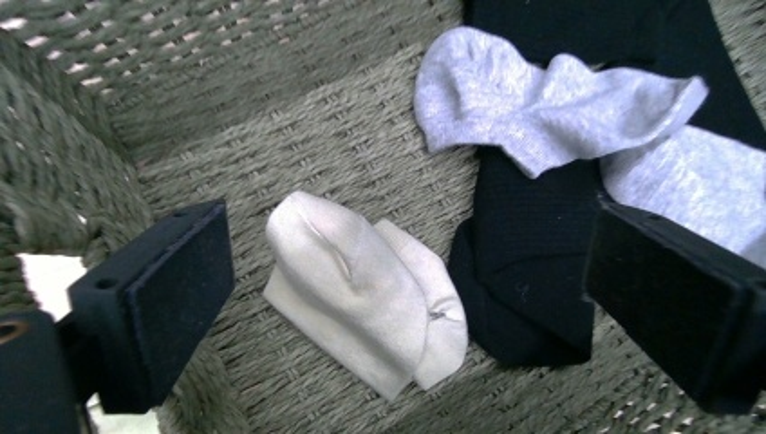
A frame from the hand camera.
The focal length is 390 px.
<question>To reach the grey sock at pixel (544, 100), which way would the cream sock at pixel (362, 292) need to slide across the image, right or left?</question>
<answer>Right.</answer>
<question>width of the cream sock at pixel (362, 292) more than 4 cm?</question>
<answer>Yes.</answer>
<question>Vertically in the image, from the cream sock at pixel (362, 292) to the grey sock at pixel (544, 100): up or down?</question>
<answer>Up.</answer>
